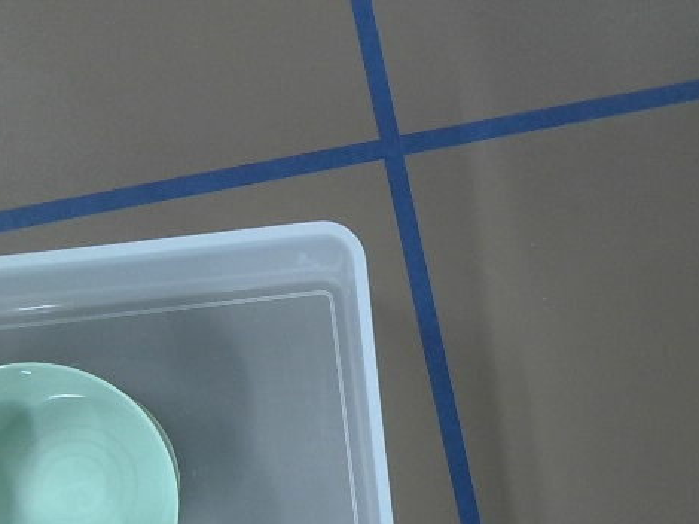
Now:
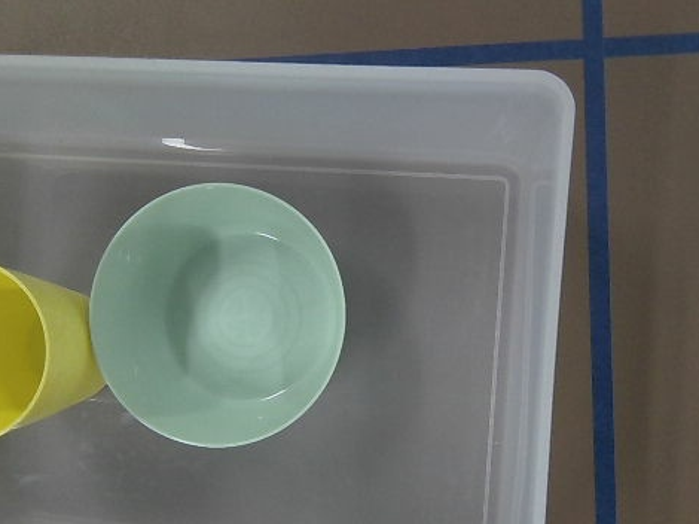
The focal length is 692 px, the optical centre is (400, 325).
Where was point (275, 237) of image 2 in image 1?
[93, 394]
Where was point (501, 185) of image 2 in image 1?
[326, 298]
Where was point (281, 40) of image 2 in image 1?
[63, 181]
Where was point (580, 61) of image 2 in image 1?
[381, 162]
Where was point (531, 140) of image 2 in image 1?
[339, 265]
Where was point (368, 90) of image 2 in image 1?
[148, 258]
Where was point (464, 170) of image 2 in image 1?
[284, 289]
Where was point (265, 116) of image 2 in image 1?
[48, 285]
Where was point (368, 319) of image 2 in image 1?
[210, 461]
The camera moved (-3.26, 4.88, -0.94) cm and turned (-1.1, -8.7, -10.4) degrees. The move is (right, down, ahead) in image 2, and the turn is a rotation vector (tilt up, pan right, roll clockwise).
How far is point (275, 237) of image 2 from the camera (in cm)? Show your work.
Match in image 1: (93, 394)
Lens distortion: small
Without the rotation = (93, 394) rotated by (1.1, 8.7, 10.4) degrees = (206, 333)
Shift in y = 333 − 237 = 96 px
Pixels from centre = 333 − 325 = 8 px
Depth = (focal length × move down − pixels from centre × move ahead) / shift = (692 × 4.88 − 8 × (-0.94)) / 96 = (3376.96 − (-7.52)) / 96 = 3384.48 / 96 = 35.3 cm
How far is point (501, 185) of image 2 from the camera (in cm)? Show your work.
Match in image 1: (326, 298)
Lens distortion: small
Without the rotation = (326, 298) rotated by (1.1, 8.7, 10.4) degrees = (438, 281)
Shift in y = 281 − 185 = 96 px
Pixels from centre = 281 − 325 = -44 px
Depth = (focal length × move down − pixels from centre × move ahead) / shift = (692 × 4.88 − (-44) × (-0.94)) / 96 = (3376.96 − 41.36) / 96 = 3335.6 / 96 = 34.7 cm
